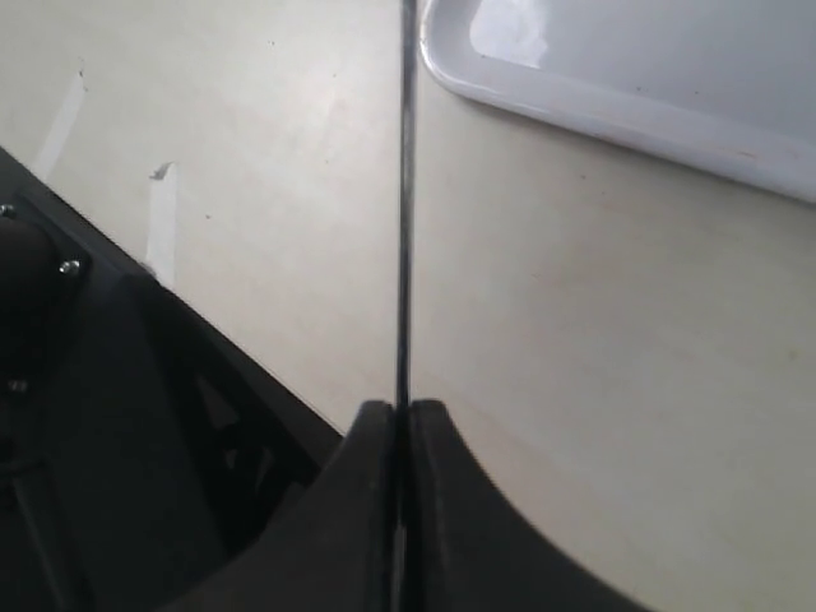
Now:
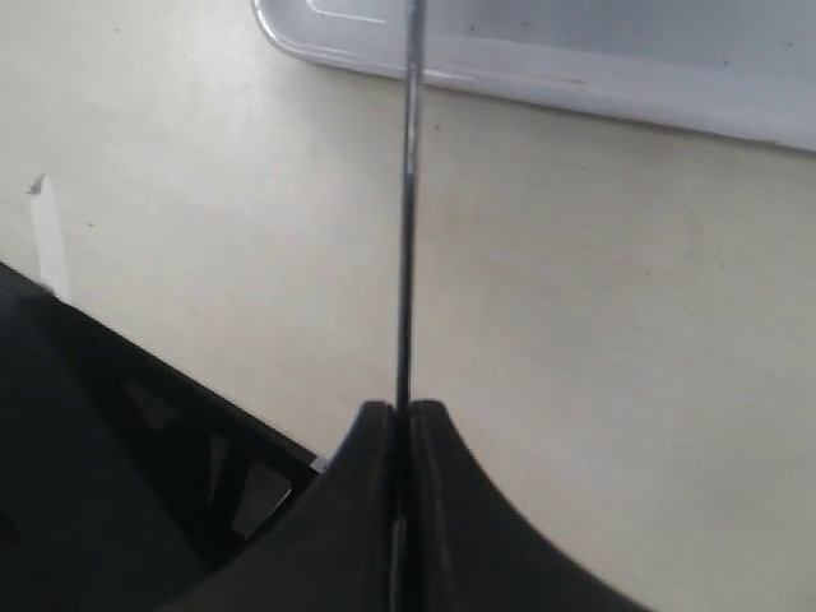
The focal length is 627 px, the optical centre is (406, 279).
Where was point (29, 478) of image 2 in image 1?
[87, 454]
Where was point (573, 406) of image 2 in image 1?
[689, 479]
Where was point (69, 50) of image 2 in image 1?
[221, 52]
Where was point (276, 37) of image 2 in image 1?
[434, 70]
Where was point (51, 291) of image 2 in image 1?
[153, 273]
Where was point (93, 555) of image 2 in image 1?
[128, 546]
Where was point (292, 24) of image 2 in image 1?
[452, 60]
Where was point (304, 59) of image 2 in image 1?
[458, 94]
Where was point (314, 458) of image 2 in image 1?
hidden
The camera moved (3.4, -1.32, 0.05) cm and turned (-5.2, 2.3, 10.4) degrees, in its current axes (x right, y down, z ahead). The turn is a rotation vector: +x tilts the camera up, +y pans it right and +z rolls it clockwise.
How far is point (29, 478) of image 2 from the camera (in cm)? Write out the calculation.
Same point in image 1: (87, 454)
Lens distortion: small
Without the rotation = (87, 454) rotated by (5.2, -2.3, -10.4) degrees = (95, 453)
Disparity in x = 95 - 29 = 66 px
Pixels from centre = 95 - 406 = -311 px
Depth = (focal length · move right - pixels from centre · move ahead) / disparity = (627 · 3.4 - (-311) · 0.05) / 66 = (2131.8 - (-15.55)) / 66 = 2147.35 / 66 = 32.5 cm
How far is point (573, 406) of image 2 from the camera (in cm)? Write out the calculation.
Same point in image 1: (689, 479)
Lens distortion: small
Without the rotation = (689, 479) rotated by (5.2, -2.3, -10.4) degrees = (679, 366)
Disparity in x = 679 - 573 = 106 px
Pixels from centre = 679 - 406 = 273 px
Depth = (focal length · move right - pixels from centre · move ahead) / disparity = (627 · 3.4 - 273 · 0.05) / 106 = (2131.8 - 13.65) / 106 = 2118.15 / 106 = 20.0 cm
